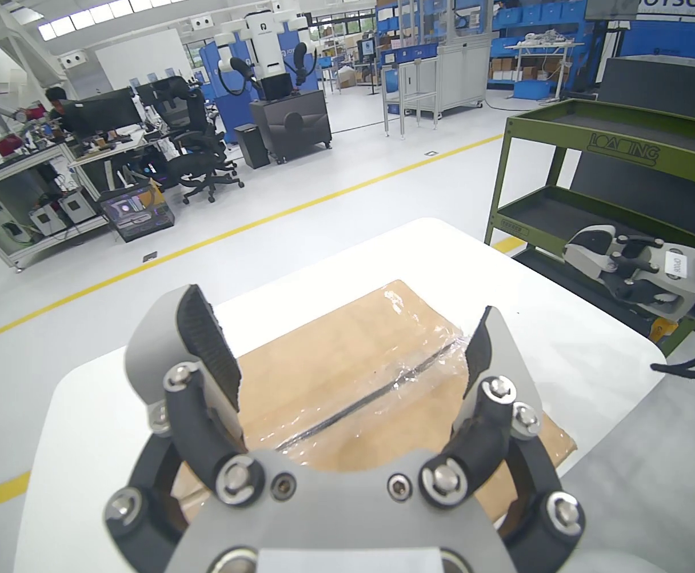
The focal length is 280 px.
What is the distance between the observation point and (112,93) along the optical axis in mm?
2591

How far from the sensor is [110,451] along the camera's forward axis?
404mm

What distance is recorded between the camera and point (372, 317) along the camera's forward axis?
12.23 inches

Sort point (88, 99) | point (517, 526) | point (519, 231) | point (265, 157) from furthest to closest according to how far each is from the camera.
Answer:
point (265, 157) → point (88, 99) → point (519, 231) → point (517, 526)

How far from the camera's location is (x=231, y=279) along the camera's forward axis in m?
1.827

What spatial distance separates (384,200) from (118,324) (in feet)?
7.158

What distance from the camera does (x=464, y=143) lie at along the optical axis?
3.267 metres

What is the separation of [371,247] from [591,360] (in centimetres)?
49.4

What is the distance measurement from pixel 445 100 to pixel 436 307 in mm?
4543

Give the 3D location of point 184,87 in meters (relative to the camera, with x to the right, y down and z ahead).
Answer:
(-1.725, -2.105, 2.783)

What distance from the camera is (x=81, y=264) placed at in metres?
2.302

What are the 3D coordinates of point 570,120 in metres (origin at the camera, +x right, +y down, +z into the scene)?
(0.732, -0.546, 0.864)

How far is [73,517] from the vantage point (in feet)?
1.088

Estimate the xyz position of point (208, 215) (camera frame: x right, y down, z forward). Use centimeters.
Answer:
(-137.4, -70.3, 267.7)

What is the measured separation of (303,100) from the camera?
3352 mm

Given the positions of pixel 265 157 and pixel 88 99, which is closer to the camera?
pixel 88 99

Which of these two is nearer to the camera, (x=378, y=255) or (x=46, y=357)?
(x=378, y=255)

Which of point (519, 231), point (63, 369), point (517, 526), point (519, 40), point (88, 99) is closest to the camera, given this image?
point (517, 526)

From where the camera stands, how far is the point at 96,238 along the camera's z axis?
269.0 cm

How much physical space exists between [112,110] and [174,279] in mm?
2205

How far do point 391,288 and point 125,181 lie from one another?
3.221m

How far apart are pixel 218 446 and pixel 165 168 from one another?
4.199m

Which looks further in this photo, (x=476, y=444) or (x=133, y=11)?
(x=133, y=11)
